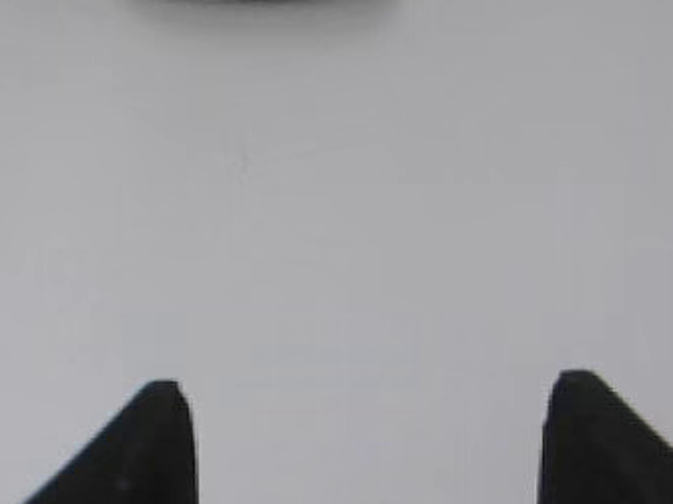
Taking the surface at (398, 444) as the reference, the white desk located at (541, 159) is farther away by 3.4 in.
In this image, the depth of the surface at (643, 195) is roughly 17.0 in.
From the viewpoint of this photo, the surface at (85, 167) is 17.6 in away.
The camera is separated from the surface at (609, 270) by 16.0 in.
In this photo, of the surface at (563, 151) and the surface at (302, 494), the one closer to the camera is the surface at (302, 494).
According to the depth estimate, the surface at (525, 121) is 18.1 in from the camera.
